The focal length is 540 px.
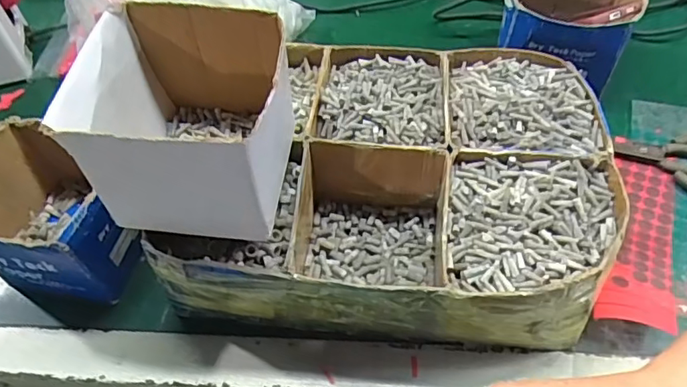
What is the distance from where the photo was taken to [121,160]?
1.153ft

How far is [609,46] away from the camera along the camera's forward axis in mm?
576

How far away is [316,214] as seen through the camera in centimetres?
53.8

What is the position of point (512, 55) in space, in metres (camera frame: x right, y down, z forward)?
(0.169, -0.138, 0.538)

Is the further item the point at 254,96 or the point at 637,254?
the point at 637,254

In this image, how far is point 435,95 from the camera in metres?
0.517

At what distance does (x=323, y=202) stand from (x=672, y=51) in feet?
1.718

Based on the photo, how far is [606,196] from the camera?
1.477 feet

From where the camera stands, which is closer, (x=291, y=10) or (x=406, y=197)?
(x=406, y=197)

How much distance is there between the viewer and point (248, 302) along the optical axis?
0.454 m

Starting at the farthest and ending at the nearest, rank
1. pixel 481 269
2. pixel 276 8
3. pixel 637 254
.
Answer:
1. pixel 276 8
2. pixel 637 254
3. pixel 481 269

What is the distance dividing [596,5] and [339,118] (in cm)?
38.4

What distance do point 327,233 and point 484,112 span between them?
7.30 inches

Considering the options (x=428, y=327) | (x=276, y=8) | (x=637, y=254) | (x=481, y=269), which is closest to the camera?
(x=481, y=269)

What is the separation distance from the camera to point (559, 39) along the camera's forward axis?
1.918 ft

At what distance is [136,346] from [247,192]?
0.229 m

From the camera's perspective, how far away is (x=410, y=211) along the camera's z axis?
0.531m

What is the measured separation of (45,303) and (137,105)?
0.803ft

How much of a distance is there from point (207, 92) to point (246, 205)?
0.141 m

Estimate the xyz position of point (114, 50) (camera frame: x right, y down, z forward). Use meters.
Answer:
(-0.174, -0.109, 0.406)

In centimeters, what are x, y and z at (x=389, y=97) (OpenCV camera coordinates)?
(4.5, -9.3, 52.2)

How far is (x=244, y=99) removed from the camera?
474mm

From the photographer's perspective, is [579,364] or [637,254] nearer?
[579,364]
